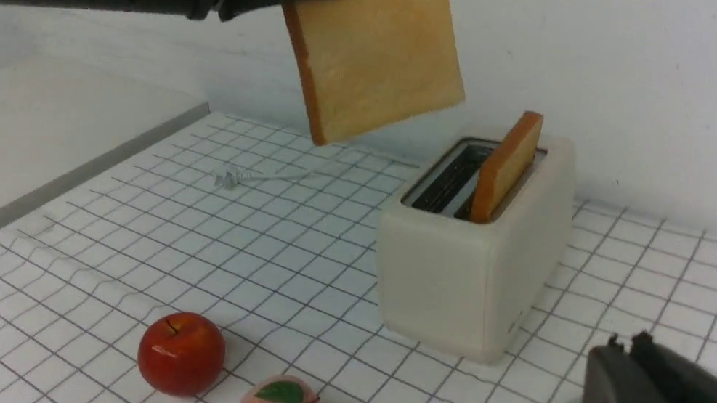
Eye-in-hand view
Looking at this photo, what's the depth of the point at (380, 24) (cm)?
Roughly 43.2 cm.
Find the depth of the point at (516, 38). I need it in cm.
About 81.1 cm from the camera.
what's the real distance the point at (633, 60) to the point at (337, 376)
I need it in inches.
They're about 18.5 in apart.
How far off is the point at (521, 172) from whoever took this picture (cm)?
Approximately 60.8 cm.
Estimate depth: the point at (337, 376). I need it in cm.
It's about 64.7 cm away.
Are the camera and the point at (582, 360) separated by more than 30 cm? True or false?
true
